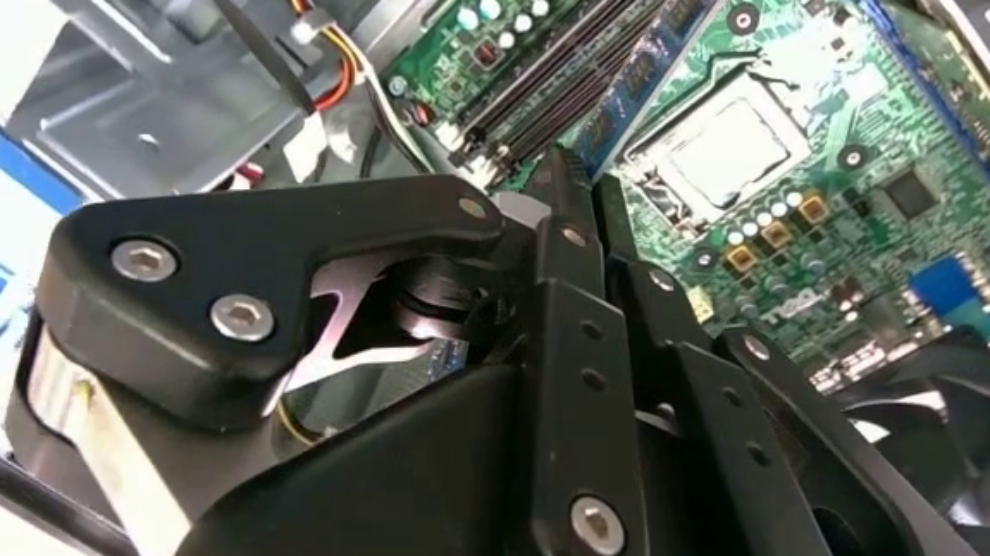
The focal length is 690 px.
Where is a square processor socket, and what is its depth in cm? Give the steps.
Position in the image: (732, 145)
Edges: (668, 190), (785, 107)
Size in pixels = √((785 − 668)² + (190 − 107)²) = 143 px
Actual size ≈ 5.6 cm
Depth = focal length × actual size ÷ size in pixels = 690 × 5.6 ÷ 143 = 27.0 cm
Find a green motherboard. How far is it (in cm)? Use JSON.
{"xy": [908, 174], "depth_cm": 27.9}
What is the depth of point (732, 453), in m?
0.08
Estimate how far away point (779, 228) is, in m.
0.29
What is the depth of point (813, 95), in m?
0.27
